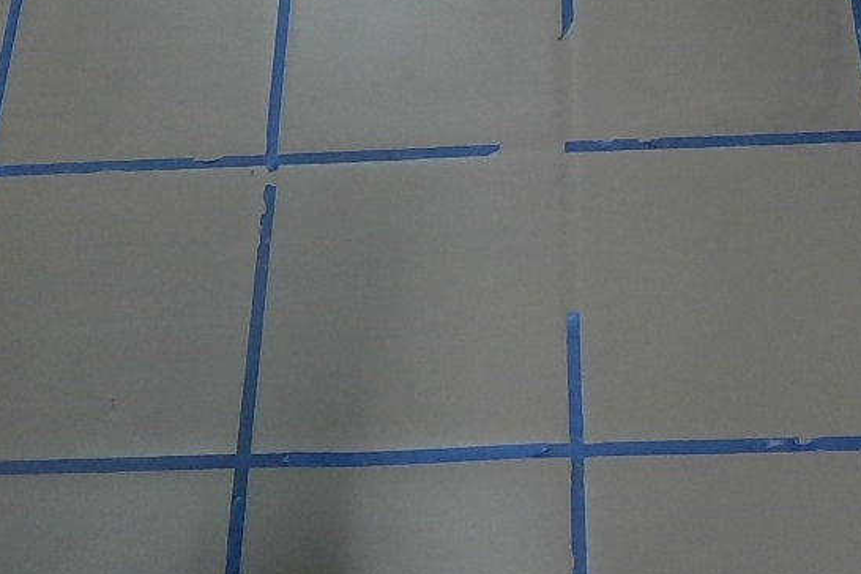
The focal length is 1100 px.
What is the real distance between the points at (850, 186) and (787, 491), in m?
0.24
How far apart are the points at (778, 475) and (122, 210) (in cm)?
54.5
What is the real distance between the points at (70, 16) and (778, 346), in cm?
66.0
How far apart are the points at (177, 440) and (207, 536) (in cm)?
7.4
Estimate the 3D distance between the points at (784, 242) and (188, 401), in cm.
46.2
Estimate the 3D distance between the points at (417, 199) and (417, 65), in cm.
12.1
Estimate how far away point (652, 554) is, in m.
0.75
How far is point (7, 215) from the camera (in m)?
0.89
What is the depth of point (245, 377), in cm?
82.2
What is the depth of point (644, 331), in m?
0.82
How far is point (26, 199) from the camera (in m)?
0.90
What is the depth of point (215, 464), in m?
0.80
